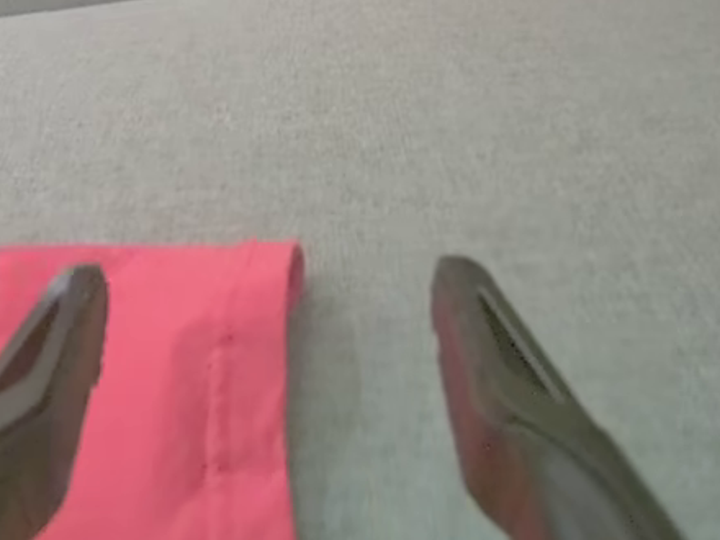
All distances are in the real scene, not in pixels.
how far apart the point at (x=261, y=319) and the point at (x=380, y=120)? 10.3 centimetres
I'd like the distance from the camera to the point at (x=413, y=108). 28.1 centimetres
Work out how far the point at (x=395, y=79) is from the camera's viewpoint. 29.7 centimetres
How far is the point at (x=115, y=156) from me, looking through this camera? 26.5 centimetres
